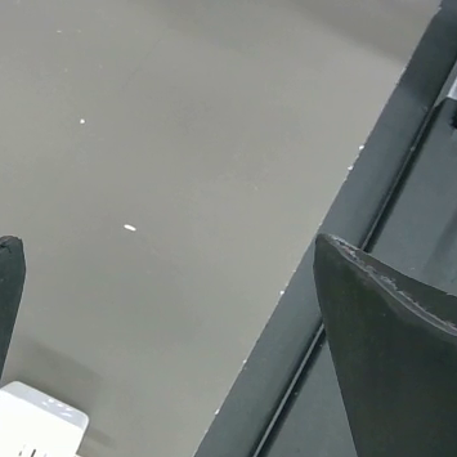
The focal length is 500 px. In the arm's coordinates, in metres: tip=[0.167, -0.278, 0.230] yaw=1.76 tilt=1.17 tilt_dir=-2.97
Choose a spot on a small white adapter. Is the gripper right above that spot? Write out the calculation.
Small white adapter: pixel (35, 440)
Where the gripper would land: (157, 301)
Gap right in the image ≈ -0.069 m
Gap up in the image ≈ -0.080 m
Image right, in the arm's axes = (cos(yaw), sin(yaw)) = (cos(1.76), sin(1.76)) = (-0.188, 0.982)
Image up, in the arm's axes = (-sin(yaw), cos(yaw)) = (-0.982, -0.188)
Move = gap right × image right + gap up × image up = -0.069 × (-0.188, 0.982) + (-0.080) × (-0.982, -0.188) = (0.092, -0.053) m
Goal = tip + move = (0.167, -0.278) + (0.092, -0.053) = (0.259, -0.331) m
Distance to move = √(0.092² + (-0.053)²) = 0.106 m
Lined up (within 0.02 m)? 0.106 ≥ 0.02, so no
